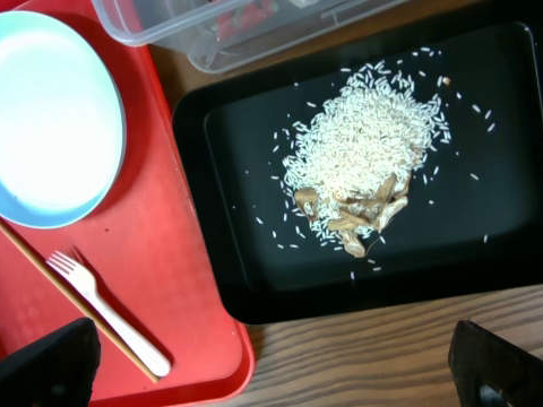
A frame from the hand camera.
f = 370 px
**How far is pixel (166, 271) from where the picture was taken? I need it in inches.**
13.4 inches

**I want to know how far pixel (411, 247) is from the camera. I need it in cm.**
29.1 centimetres

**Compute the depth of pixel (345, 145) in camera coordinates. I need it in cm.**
28.4 centimetres

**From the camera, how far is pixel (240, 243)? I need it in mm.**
321 millimetres

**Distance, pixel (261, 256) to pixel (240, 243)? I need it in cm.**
2.2 centimetres

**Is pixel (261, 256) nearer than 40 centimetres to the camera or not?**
yes

